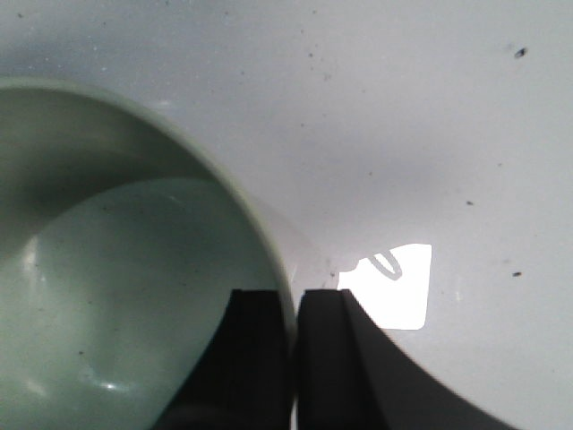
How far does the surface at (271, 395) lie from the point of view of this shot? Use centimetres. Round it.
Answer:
About 7 centimeters from the camera.
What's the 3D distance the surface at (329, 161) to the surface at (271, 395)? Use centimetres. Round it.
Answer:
Around 11 centimeters, point to point.
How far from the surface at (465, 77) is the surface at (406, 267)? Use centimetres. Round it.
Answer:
It comes to 7 centimeters.
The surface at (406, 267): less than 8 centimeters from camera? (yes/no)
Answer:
No
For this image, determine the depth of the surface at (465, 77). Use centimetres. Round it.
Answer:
Its depth is about 16 centimeters.
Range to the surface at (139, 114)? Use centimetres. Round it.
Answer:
I'd estimate 16 centimeters.
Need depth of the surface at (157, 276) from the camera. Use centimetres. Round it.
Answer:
The surface at (157, 276) sits about 17 centimeters away.
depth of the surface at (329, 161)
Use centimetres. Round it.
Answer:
The depth is 17 centimeters.
